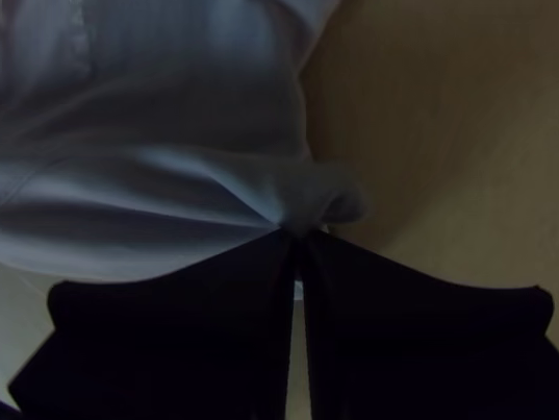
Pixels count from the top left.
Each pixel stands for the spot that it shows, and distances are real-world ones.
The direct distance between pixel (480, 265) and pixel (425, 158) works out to 8.5 cm.
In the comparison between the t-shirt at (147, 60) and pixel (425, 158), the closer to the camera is the t-shirt at (147, 60).
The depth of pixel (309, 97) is 16.9 cm.
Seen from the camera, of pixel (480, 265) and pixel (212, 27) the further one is pixel (480, 265).
